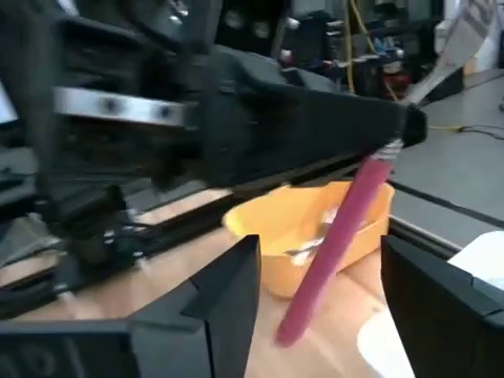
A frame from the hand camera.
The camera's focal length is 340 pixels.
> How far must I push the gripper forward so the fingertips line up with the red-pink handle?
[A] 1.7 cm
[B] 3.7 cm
[A]
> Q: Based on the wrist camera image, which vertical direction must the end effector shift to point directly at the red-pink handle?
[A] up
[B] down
[A]
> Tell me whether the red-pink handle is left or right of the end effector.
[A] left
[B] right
[B]
